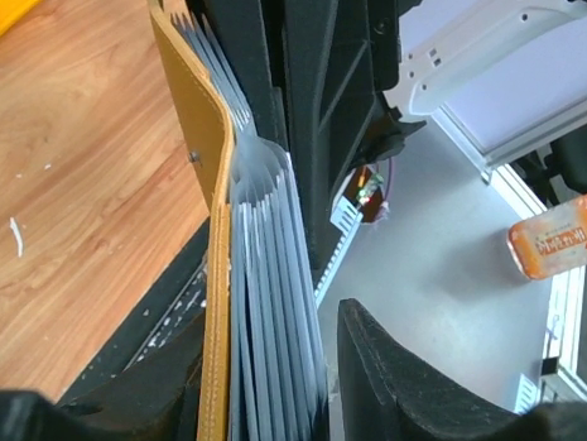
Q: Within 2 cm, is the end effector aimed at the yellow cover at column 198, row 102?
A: no
